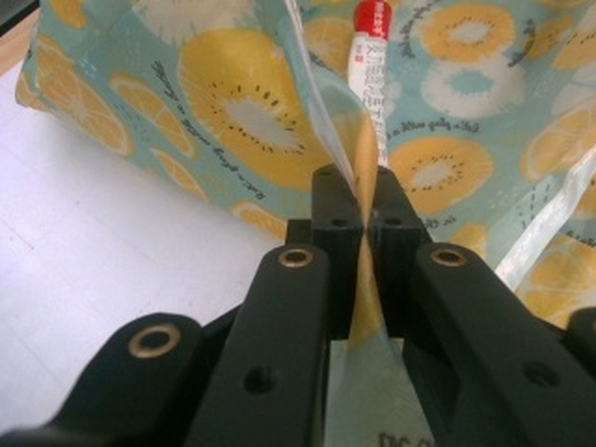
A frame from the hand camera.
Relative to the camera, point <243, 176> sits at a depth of 168 millimetres.
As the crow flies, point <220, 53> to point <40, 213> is 142 millimetres.
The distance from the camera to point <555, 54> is 174 millimetres.
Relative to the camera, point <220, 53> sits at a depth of 144 millimetres.
